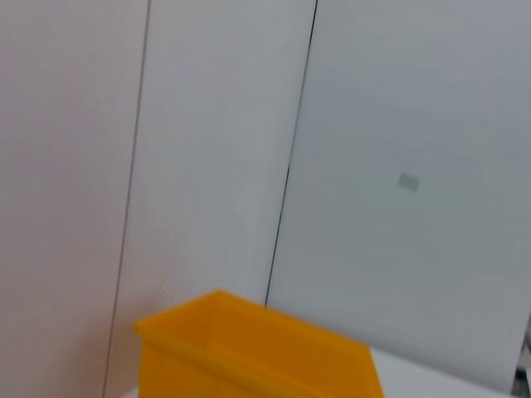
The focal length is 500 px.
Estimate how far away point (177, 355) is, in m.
0.44
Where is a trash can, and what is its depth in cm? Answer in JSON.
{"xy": [249, 348], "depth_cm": 55.1}
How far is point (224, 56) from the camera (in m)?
0.59
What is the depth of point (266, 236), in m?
0.84
